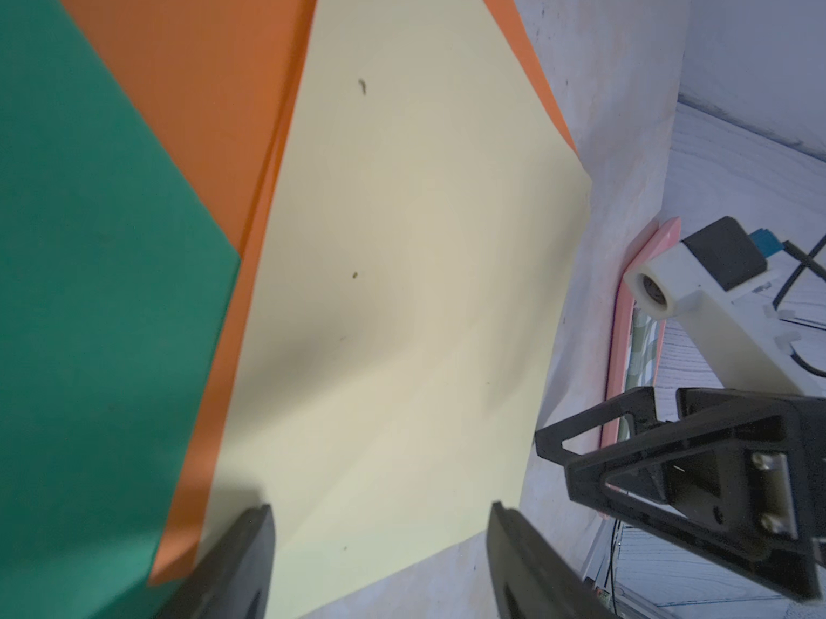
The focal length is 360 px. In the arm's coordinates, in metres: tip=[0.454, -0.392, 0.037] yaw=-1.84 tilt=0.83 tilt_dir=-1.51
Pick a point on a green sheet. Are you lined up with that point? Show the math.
Green sheet: at (39, 260)
Going straight down, the gripper lands at: (329, 485)
Offset right in the image ≈ -0.053 m
Offset up in the image ≈ 0.065 m
Image right, in the arm's axes = (cos(yaw), sin(yaw)) = (cos(-1.84), sin(-1.84)) = (-0.266, -0.964)
Image up, in the arm's axes = (-sin(yaw), cos(yaw)) = (0.964, -0.266)
Move = offset right × image right + offset up × image up = -0.053 × (-0.266, -0.964) + 0.065 × (0.964, -0.266) = (0.077, 0.034) m
Target = tip + move = (0.454, -0.392) + (0.077, 0.034) = (0.531, -0.358) m
Distance to move = √(0.077² + 0.034²) = 0.084 m
Lined up (within 0.02 m)? 0.084 ≥ 0.02, so no
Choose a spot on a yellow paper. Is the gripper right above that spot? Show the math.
Yellow paper: at (428, 222)
Going straight down, the gripper lands at: (329, 485)
Offset right in the image ≈ 0.039 m
Offset up in the image ≈ 0.070 m
Image right, in the arm's axes = (cos(yaw), sin(yaw)) = (cos(-1.84), sin(-1.84)) = (-0.266, -0.964)
Image up, in the arm's axes = (-sin(yaw), cos(yaw)) = (0.964, -0.266)
Move = offset right × image right + offset up × image up = 0.039 × (-0.266, -0.964) + 0.070 × (0.964, -0.266) = (0.057, -0.056) m
Target = tip + move = (0.454, -0.392) + (0.057, -0.056) = (0.511, -0.448) m
Distance to move = √(0.057² + (-0.056)²) = 0.080 m
Lined up (within 0.02 m)? 0.080 ≥ 0.02, so no
